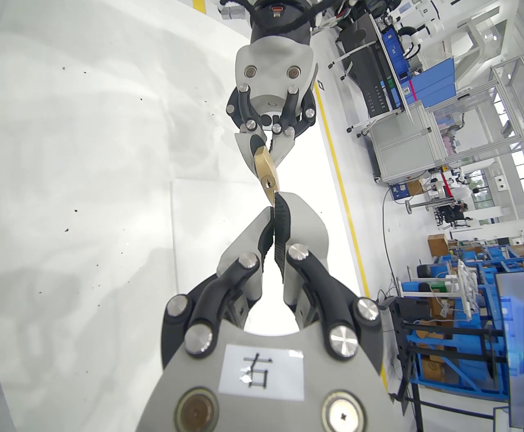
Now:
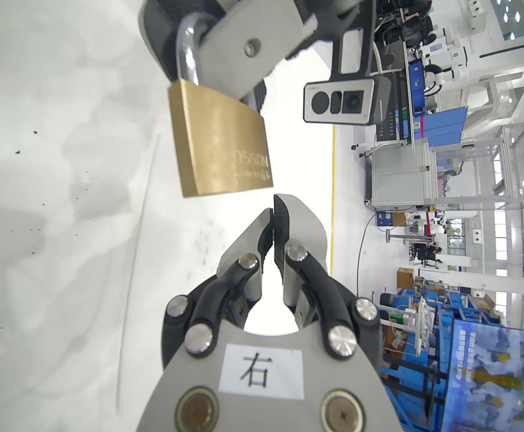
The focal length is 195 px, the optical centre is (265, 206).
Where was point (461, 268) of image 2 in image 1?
[493, 220]
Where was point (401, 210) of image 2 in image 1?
[415, 178]
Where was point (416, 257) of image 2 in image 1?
[444, 221]
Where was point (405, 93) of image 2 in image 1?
[385, 63]
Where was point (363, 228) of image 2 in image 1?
[380, 206]
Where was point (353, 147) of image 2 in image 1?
[348, 130]
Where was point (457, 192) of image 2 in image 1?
[466, 144]
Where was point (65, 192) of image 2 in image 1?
[113, 252]
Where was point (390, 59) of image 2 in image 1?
[362, 35]
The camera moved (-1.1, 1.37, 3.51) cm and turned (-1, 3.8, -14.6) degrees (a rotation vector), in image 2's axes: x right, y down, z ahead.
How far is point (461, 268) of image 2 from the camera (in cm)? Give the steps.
Same point in image 1: (493, 220)
Lens distortion: too large to triangulate
Depth ≈ 553.7 cm
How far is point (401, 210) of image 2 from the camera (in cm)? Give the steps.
Same point in image 1: (415, 178)
Lens distortion: small
With the camera's turn undone = (415, 178) rotated by (1, -3.8, 14.6) degrees = (398, 211)
Disparity in x = 398 - 401 = -3 px, too small to triangulate
Depth ≈ 310.5 cm
